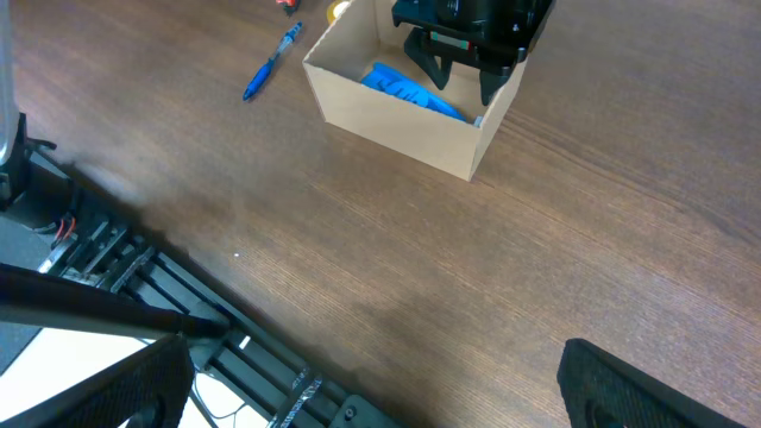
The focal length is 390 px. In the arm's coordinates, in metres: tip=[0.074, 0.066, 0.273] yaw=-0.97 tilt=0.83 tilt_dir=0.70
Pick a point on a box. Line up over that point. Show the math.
Box: at (445, 142)
Spot straight below the gripper: (410, 369)
Gap right in the image: about 0.042 m
Gap up in the image: about 0.209 m
Image right, in the arm's axes = (cos(yaw), sin(yaw)) = (cos(-0.97), sin(-0.97)) = (0.565, -0.825)
Image up, in the arm's axes = (-sin(yaw), cos(yaw)) = (0.825, 0.565)
Move = gap right * image right + gap up * image up = 0.042 * (0.565, -0.825) + 0.209 * (0.825, 0.565) = (0.196, 0.083) m
Target = tip + move = (0.074, 0.066) + (0.196, 0.083) = (0.270, 0.149) m
Distance to move = sqrt(0.196^2 + 0.083^2) = 0.213 m
Lined up before the move (within 0.02 m)? 0.213 >= 0.02, so no
